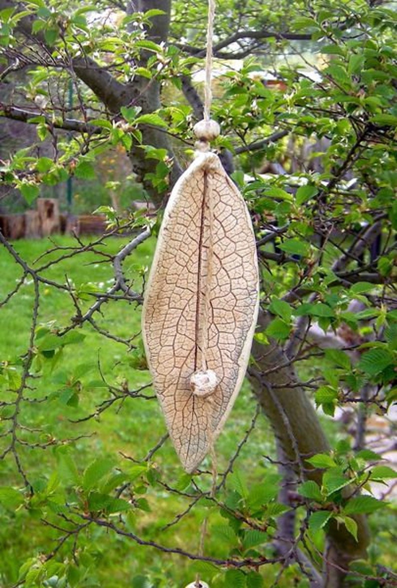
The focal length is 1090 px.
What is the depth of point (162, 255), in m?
0.56
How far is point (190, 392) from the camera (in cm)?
58.9
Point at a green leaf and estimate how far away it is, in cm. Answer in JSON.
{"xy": [96, 471], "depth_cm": 68.4}
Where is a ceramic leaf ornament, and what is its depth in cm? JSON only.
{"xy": [201, 307], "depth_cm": 58.2}
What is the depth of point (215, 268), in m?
0.58
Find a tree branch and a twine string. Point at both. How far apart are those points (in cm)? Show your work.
Tree branch: at (241, 37), depth ≈ 118.0 cm
Twine string: at (207, 284), depth ≈ 57.9 cm
Difference across the image ≈ 27.6 cm
Depth difference = 118.0 − 57.9 = 60.1 cm
Straight-line distance = √(difference across the image² + depth difference²) = √(27.6² + 60.1²) = 66.1 cm
